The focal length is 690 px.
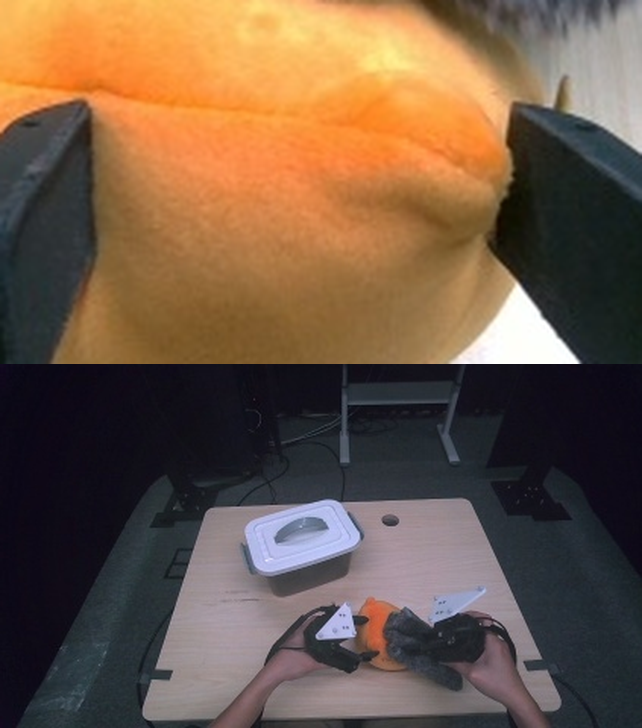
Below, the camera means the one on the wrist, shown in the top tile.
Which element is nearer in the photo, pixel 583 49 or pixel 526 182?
pixel 526 182

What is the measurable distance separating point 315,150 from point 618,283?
35mm

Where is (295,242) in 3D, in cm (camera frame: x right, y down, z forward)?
(-0.3, 0.7, 8.4)

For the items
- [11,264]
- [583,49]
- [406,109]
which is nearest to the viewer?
[11,264]

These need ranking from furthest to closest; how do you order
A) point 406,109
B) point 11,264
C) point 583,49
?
point 583,49
point 406,109
point 11,264

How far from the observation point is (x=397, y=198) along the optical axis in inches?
3.38

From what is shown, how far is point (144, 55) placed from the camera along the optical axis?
0.282 feet

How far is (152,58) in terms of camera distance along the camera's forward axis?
86mm

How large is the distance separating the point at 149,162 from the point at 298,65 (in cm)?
2.3

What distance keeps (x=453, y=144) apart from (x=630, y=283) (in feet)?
0.078

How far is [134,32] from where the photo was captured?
0.086 m

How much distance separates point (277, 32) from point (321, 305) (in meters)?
0.034

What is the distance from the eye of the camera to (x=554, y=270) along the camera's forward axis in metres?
0.088

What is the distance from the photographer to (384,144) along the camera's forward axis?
0.276 feet

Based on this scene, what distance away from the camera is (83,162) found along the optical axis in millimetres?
84

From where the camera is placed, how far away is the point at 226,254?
8.5cm

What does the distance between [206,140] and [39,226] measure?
0.079ft

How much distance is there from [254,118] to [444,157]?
2.3cm

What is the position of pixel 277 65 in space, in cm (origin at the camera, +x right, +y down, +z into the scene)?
(-0.6, -1.5, 8.4)

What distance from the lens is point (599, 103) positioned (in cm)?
23.0

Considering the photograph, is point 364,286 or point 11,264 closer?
point 11,264

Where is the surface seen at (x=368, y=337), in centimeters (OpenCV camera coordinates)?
(0.6, 1.9, 9.2)

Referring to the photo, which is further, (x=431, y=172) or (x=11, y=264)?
(x=431, y=172)
